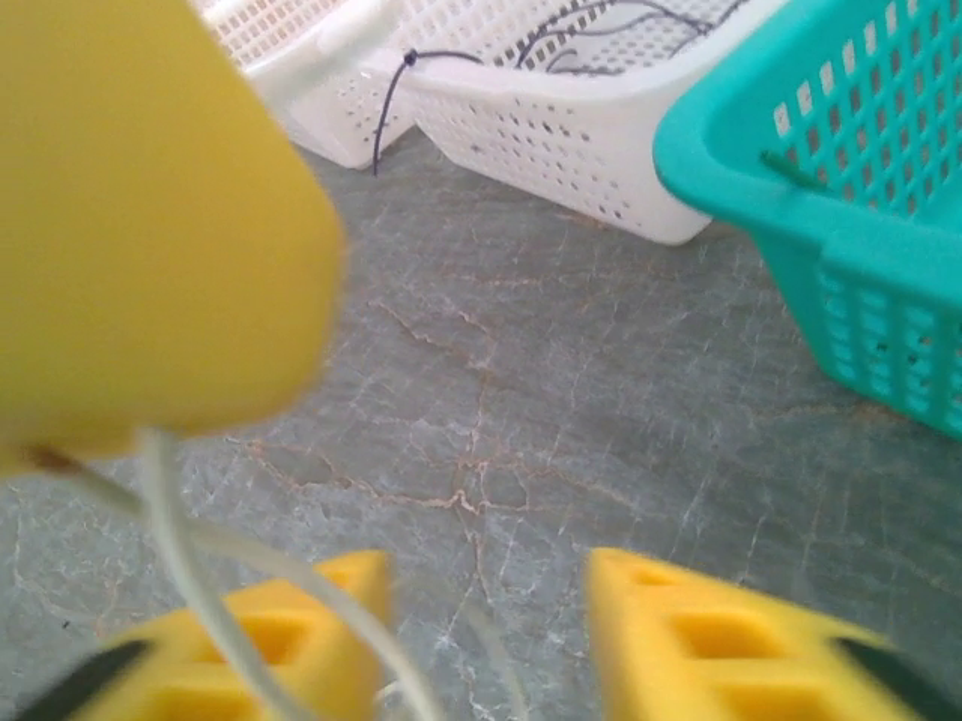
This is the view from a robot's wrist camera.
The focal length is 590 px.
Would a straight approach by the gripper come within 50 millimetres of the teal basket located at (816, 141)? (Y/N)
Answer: N
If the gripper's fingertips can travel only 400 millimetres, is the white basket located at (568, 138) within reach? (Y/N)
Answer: Y
